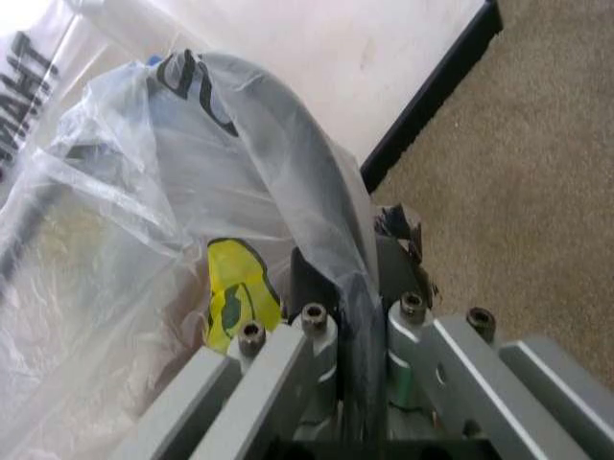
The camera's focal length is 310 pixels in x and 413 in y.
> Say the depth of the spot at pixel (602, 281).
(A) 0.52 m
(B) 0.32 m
(B) 0.32 m
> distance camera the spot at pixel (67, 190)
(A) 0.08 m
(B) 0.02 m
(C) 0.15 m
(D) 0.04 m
(C) 0.15 m
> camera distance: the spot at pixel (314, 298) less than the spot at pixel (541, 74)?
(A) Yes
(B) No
(A) Yes
